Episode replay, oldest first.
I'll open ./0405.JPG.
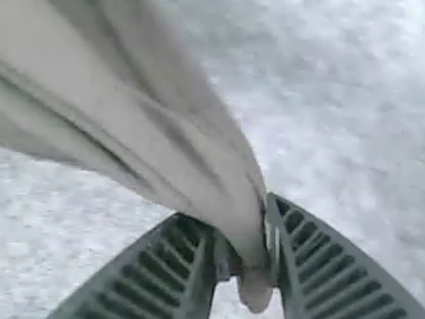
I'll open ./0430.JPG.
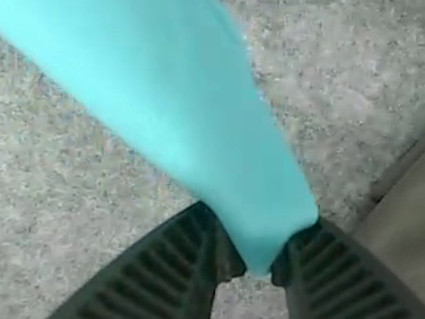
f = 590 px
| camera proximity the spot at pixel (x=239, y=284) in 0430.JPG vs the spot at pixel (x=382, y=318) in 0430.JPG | The spot at pixel (x=382, y=318) in 0430.JPG |
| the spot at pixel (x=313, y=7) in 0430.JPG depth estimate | 9.5 in |
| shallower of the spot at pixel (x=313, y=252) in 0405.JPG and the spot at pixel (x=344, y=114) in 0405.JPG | The spot at pixel (x=313, y=252) in 0405.JPG |
